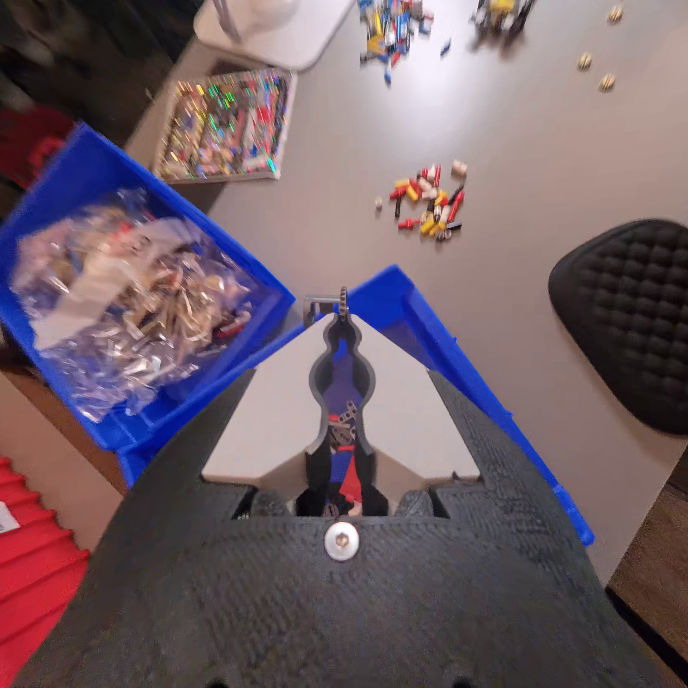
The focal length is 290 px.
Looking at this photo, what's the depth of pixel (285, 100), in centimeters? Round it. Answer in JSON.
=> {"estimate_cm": 39}
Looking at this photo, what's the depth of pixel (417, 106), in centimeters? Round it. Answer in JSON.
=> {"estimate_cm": 35}
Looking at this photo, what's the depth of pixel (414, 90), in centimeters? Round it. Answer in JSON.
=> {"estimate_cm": 35}
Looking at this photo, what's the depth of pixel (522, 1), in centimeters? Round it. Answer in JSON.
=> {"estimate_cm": 33}
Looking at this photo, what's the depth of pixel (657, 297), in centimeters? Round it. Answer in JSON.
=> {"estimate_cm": 25}
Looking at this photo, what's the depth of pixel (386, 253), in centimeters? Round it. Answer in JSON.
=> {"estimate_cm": 33}
